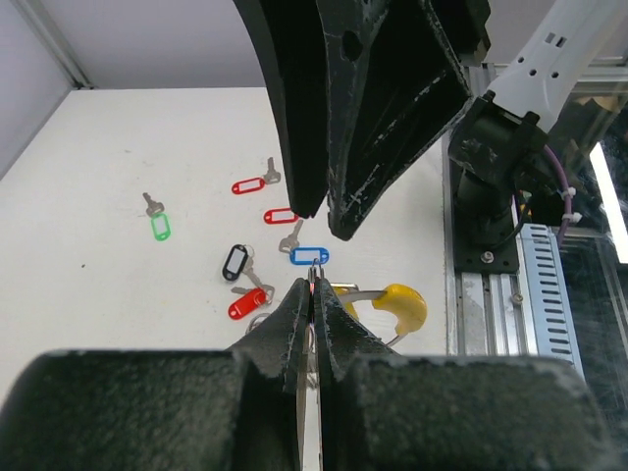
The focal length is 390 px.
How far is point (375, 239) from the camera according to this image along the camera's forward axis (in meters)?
0.48

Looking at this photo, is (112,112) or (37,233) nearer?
(37,233)

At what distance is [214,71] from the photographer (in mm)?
732

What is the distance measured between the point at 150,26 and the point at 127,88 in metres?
0.18

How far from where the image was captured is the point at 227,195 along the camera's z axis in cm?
54.8

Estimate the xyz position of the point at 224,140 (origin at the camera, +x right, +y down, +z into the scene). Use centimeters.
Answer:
(-14.4, -15.8, 61.5)

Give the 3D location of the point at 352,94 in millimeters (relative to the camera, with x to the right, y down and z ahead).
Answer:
(13, -49, 129)

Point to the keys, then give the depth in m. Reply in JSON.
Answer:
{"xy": [247, 184], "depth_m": 0.554}

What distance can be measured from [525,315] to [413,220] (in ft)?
0.54

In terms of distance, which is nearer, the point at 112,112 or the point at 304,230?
the point at 304,230

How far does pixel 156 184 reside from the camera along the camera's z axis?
579mm

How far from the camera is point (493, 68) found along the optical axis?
636mm

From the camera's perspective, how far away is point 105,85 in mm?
814

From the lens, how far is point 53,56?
2.442 feet

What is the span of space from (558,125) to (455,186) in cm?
20.8

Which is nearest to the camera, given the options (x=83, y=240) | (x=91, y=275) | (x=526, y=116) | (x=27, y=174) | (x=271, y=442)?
(x=271, y=442)

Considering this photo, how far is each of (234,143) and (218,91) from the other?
0.488 ft

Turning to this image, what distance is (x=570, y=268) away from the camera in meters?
0.43
